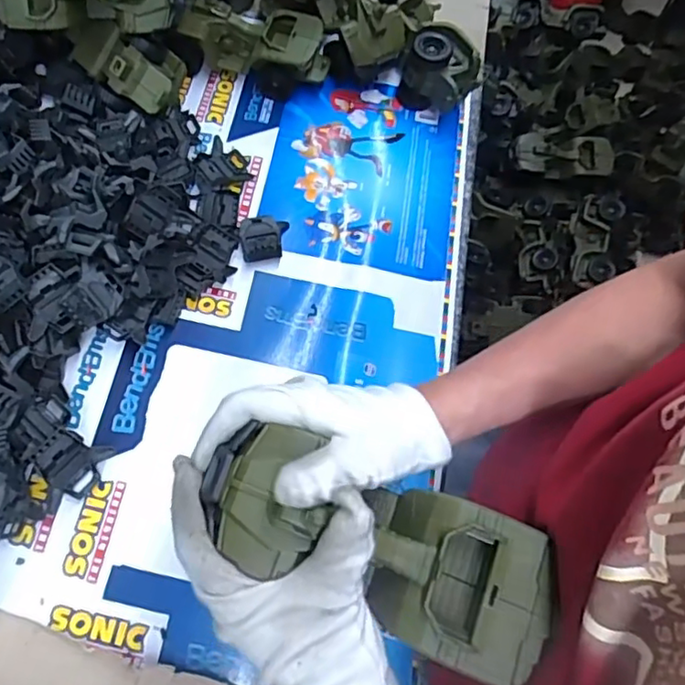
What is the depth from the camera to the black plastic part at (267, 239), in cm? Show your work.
Edges: (238, 229), (287, 229)
True size parallel to the image plane ≈ 5.1 cm
Size in pixels = 287 − 238 = 49 px
Focal length ≈ 610 px
Depth = focal length × true size ÷ size in pixels = 610 × 5.1 ÷ 49 = 63.5 cm
